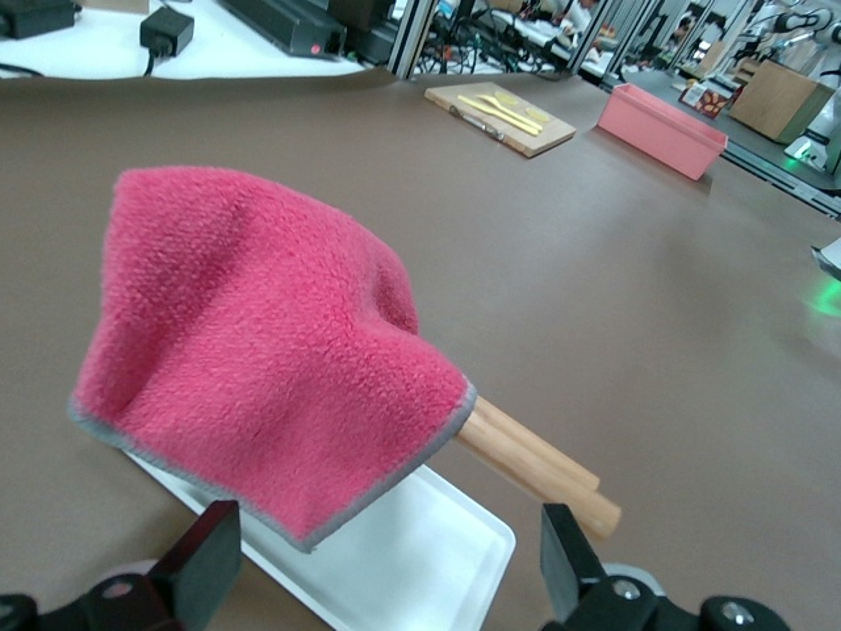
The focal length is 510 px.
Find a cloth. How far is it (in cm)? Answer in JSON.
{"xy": [260, 364], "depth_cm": 17.2}
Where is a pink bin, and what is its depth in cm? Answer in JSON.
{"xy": [640, 118], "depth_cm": 127.3}
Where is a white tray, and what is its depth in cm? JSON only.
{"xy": [418, 561], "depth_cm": 28.1}
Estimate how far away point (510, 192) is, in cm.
75.8
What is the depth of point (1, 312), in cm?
30.2
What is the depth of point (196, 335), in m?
0.176
